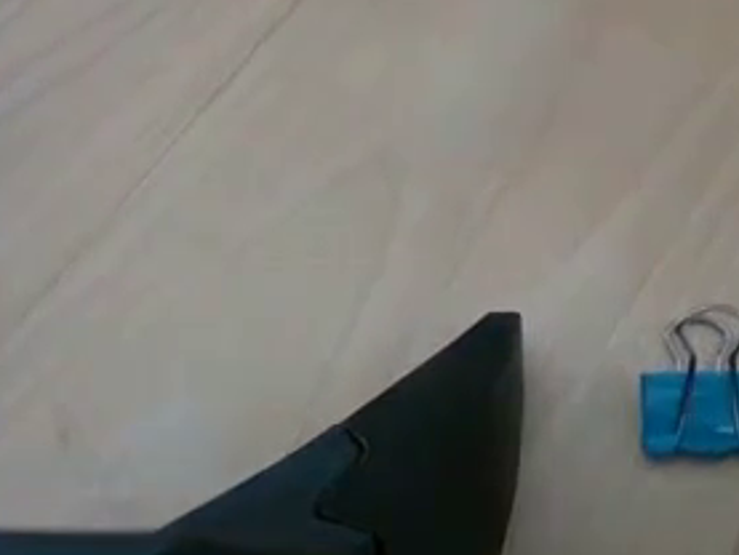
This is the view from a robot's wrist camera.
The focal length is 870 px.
### Need depth of point 505,62 from the camera.
Roughly 127 mm from the viewpoint.

### From the camera's point of view, how much farther is point 198,486 than point 268,508?
46 mm, approximately.

### What's the depth of the table located at 246,41 in this frame?
I'd estimate 137 mm.

### Camera-to-point 438,193 range?
The depth is 120 mm.

### What distance separates point 268,508 from the table located at 246,41?
Just about 90 mm.

